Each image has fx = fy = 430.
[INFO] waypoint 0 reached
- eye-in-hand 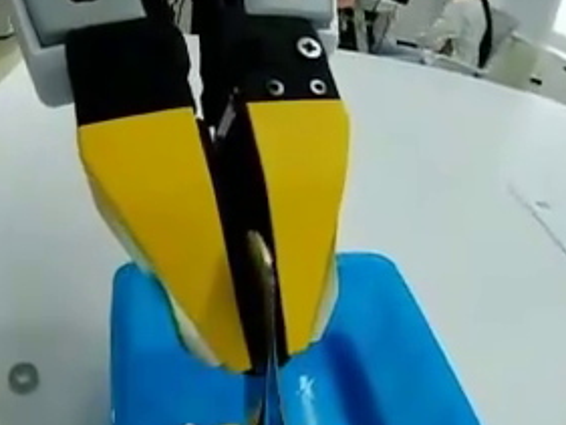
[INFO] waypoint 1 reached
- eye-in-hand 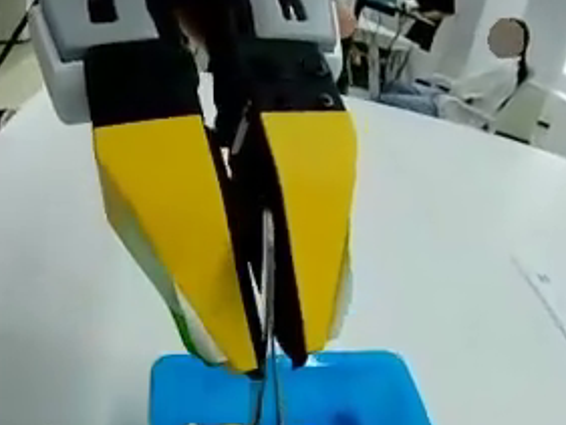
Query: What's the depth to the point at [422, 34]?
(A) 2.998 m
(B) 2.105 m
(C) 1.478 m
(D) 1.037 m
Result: B
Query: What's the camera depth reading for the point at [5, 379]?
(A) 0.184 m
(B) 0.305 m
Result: A
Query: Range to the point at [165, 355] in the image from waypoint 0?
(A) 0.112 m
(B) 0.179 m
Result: B
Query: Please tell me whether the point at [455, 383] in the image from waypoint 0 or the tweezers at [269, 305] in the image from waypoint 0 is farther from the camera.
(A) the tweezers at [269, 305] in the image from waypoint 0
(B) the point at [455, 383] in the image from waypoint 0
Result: B
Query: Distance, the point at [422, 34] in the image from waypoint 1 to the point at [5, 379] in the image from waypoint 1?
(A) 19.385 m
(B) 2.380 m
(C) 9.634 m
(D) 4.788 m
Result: B
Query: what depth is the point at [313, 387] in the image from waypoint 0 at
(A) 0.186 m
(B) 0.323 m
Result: A
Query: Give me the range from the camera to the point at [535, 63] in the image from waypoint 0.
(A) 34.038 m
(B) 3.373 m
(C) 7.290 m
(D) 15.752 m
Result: B
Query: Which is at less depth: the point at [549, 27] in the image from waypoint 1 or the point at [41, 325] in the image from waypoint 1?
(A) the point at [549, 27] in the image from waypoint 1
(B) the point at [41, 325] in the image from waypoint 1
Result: B
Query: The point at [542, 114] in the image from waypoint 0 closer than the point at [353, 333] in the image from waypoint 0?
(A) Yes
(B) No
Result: B
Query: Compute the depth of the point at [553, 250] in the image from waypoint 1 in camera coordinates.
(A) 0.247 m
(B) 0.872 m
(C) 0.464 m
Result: C
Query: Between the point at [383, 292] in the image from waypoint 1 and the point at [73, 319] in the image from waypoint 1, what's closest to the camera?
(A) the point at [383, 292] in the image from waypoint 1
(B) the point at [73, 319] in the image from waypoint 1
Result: B
